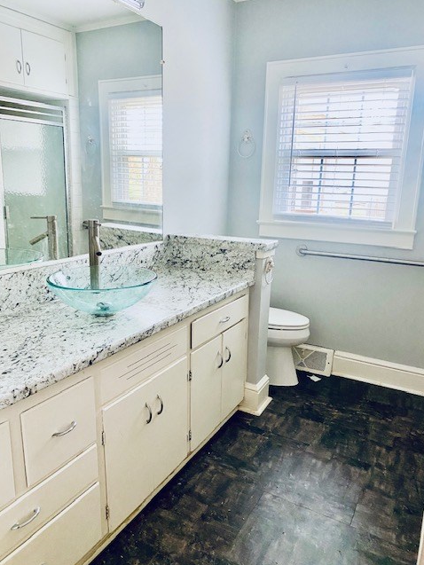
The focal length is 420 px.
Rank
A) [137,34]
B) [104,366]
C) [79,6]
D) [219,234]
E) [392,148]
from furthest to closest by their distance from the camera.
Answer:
[219,234] > [392,148] > [137,34] > [79,6] > [104,366]

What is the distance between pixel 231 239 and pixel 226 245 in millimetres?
55

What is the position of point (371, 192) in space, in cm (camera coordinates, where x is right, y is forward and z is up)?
(102, 271, 57)

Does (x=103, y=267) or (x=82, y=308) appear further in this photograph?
(x=103, y=267)

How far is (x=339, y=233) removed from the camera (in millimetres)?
2840

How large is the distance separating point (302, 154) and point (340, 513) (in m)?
2.15

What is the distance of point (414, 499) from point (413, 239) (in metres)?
1.50

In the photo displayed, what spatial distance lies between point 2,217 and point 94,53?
0.86 m

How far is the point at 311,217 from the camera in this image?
2932 millimetres

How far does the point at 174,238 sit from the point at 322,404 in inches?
53.6

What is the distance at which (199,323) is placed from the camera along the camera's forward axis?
1868mm

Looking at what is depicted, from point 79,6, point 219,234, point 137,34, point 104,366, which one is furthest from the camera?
point 219,234

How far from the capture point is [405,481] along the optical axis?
1964 mm

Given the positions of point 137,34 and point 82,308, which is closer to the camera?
point 82,308

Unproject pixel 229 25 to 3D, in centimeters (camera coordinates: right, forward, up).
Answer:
(12, 287, 174)

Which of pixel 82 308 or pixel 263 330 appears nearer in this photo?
pixel 82 308

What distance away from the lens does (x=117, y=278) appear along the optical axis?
200 centimetres

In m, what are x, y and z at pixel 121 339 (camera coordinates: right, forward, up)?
(-0.30, 1.40, -0.19)

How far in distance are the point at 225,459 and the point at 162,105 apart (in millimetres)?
1887

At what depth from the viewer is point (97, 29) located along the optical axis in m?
1.86

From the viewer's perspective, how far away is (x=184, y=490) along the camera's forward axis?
187 centimetres

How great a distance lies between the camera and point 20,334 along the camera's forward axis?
55.4 inches

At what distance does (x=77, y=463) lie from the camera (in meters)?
1.31
